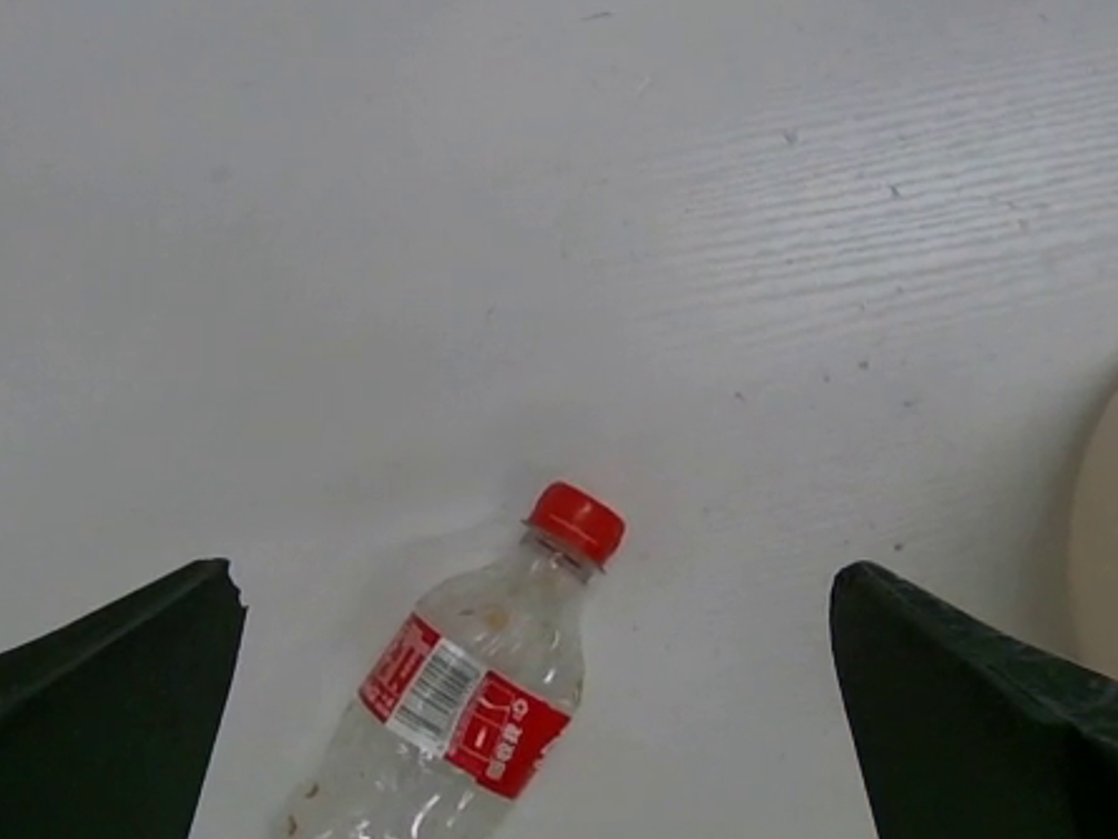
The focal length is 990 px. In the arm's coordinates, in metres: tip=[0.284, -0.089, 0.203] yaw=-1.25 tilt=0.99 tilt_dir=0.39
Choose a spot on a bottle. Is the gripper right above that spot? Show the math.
Bottle: pixel (448, 729)
Going straight down, the gripper lands at: (615, 576)
Offset right in the image ≈ -0.046 m
Offset up in the image ≈ -0.045 m
Image right, in the arm's axes = (cos(yaw), sin(yaw)) = (cos(-1.25), sin(-1.25)) = (0.315, -0.949)
Image up, in the arm's axes = (-sin(yaw), cos(yaw)) = (0.949, 0.315)
Move = offset right · image right + offset up · image up = -0.046 · (0.315, -0.949) + (-0.045) · (0.949, 0.315) = (-0.057, 0.029) m
Target = tip + move = (0.284, -0.089) + (-0.057, 0.029) = (0.227, -0.060) m
Distance to move = √((-0.057)² + 0.029²) = 0.064 m
Lined up (within 0.02 m)? 0.064 ≥ 0.02, so no
